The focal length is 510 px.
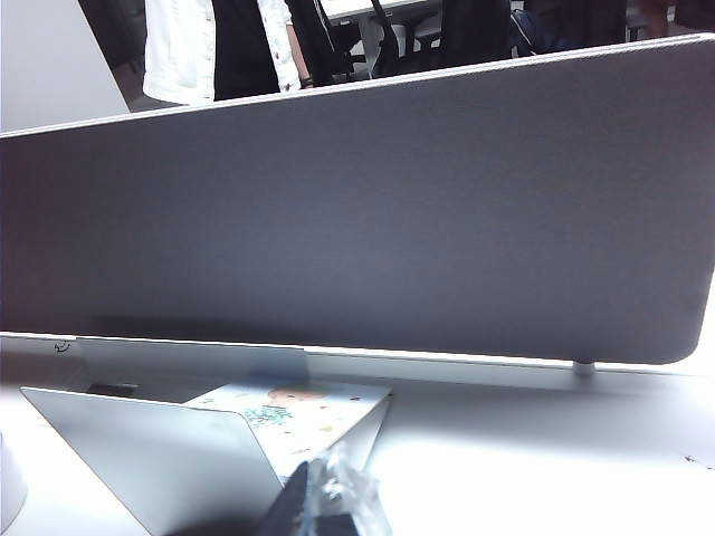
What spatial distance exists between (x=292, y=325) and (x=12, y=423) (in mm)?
423

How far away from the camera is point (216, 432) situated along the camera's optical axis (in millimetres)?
344

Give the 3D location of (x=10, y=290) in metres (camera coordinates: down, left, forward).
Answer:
(0.037, 0.534, 0.771)

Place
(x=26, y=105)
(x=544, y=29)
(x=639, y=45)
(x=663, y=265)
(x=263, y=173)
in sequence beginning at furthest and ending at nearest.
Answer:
1. (x=544, y=29)
2. (x=26, y=105)
3. (x=263, y=173)
4. (x=663, y=265)
5. (x=639, y=45)

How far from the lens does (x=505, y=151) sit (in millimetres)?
449

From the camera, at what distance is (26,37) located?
1.251 m

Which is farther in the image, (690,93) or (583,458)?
(583,458)

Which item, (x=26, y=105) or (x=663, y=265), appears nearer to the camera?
(x=663, y=265)

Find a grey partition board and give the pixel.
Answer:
(369, 212)

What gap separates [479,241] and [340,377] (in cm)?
26.2

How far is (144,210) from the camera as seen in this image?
603 millimetres

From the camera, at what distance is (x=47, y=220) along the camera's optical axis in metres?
0.659

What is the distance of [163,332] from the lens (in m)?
0.727

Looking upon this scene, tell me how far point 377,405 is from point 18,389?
577mm

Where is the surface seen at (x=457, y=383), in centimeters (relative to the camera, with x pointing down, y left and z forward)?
(13.9, -11.1, 60.1)

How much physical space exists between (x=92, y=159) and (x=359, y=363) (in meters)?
0.399

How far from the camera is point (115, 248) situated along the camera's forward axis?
65.4 cm

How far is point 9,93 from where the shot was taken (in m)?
1.233
